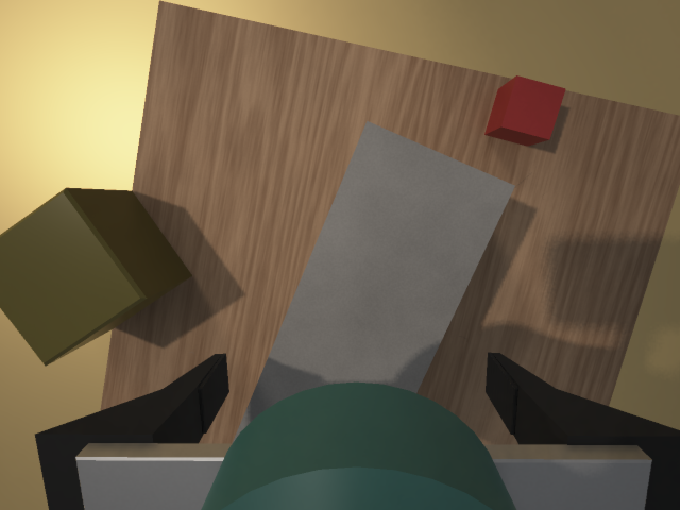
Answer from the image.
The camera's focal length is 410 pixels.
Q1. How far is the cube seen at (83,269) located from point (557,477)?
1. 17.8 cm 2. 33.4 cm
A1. 1.

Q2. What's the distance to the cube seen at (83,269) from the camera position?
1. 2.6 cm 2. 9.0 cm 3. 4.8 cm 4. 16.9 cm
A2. 4.

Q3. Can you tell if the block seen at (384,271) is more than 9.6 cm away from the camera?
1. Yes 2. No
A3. 1.

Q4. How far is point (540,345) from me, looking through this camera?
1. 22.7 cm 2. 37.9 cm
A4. 1.

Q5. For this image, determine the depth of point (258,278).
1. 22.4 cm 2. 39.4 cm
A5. 1.

